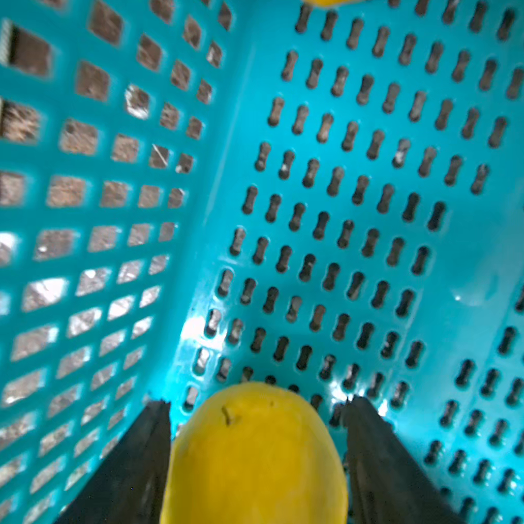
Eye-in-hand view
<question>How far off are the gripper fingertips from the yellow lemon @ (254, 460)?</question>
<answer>15 mm</answer>
